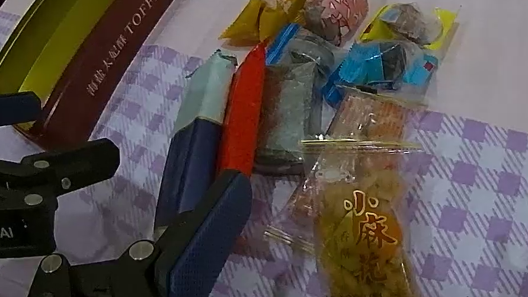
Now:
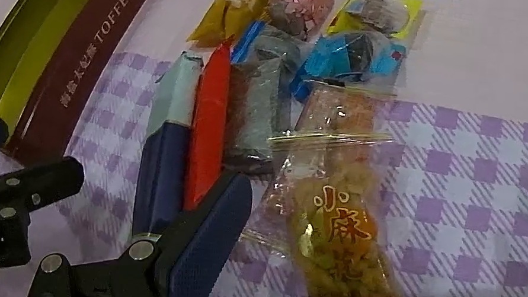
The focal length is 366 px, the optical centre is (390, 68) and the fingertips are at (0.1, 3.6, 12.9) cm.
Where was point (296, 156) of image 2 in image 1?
[326, 159]
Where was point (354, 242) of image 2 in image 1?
[380, 246]
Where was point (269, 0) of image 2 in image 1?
[305, 4]
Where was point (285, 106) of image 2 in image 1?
[316, 110]
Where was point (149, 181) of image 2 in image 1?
[176, 175]
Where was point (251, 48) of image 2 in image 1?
[285, 50]
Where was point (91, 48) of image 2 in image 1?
[121, 39]
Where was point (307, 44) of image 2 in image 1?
[340, 49]
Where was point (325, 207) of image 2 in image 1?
[354, 211]
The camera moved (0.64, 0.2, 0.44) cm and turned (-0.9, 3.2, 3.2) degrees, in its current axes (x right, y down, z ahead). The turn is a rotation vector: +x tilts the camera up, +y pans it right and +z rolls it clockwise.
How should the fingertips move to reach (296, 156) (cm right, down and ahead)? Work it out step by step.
In image 1: (326, 159)
Lens distortion: too large to triangulate
Estimated depth ≈ 15.5 cm
Right of the camera ≈ -4.2 cm
Down from the camera ≈ 3.9 cm
Offset = (right, down, depth) - fingertips = (-4.2, 3.9, 15.5) - (0.1, 3.6, 12.9) = (-4.3, 0.3, 2.6) cm
Is that point where the fingertips would close? no
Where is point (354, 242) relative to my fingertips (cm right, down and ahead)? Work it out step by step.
In image 1: (380, 246)
Lens distortion: too large to triangulate
Estimated depth ≈ 12.7 cm
Right of the camera ≈ -1.4 cm
Down from the camera ≈ 6.6 cm
Offset = (right, down, depth) - fingertips = (-1.4, 6.6, 12.7) - (0.1, 3.6, 12.9) = (-1.5, 3.0, -0.2) cm
Is that point where the fingertips would close? no
